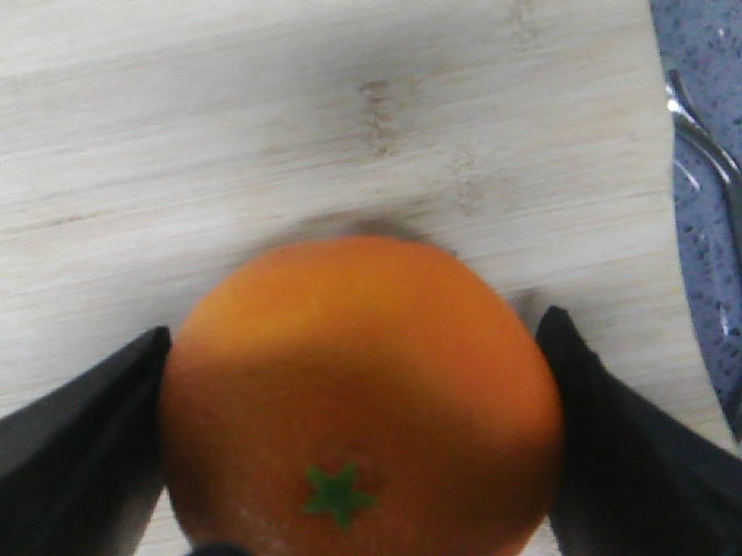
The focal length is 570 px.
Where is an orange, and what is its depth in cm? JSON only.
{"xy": [361, 381], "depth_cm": 8.3}
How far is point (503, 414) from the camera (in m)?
0.086
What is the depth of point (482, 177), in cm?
14.1
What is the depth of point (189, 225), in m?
0.143
